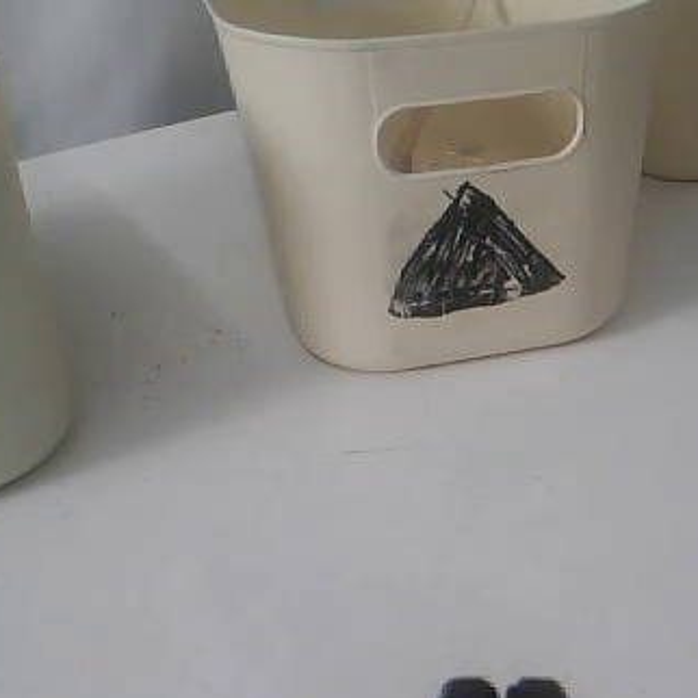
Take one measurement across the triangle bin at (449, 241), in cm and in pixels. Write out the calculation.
Physical span ≈ 15.6 cm
Edge pixels: (261, 185), (638, 185)
Span in pixels = 638 − 261 = 377 px
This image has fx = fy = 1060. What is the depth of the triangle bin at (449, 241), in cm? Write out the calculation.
Depth = focal length × physical span / span in pixels = 1060 × 15.6 / 377 = 43.9 cm
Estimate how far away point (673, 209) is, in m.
0.615
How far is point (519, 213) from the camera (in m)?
0.431
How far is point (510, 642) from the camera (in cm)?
33.5
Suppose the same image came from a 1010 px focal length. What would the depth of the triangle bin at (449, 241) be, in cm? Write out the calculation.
Depth = focal length × physical span / span in pixels = 1010 × 15.6 / 377 = 41.8 cm
